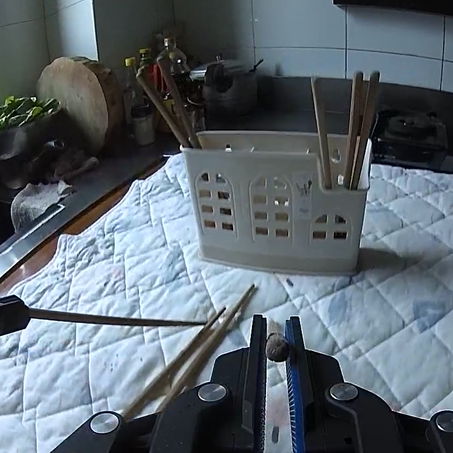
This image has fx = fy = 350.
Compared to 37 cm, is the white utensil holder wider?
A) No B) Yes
A) No
